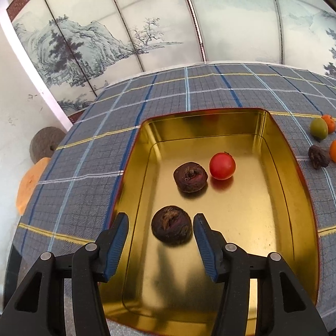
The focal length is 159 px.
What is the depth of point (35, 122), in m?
1.138
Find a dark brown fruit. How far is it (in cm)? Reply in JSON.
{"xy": [171, 226], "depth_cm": 13.9}
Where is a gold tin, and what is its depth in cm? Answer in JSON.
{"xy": [286, 186], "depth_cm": 13.5}
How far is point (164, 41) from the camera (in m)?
0.717
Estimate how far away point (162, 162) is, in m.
0.224
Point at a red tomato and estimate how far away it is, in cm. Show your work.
Pixel: (222, 166)
Edge pixels: (218, 152), (225, 179)
Size in pixels = sqrt((225 - 218)^2 + (179 - 152)^2) = 28 px
Real size: about 3.1 cm
Distance from the camera = focal length * real size / size in pixels = 159 * 3.1 / 28 = 17.6 cm
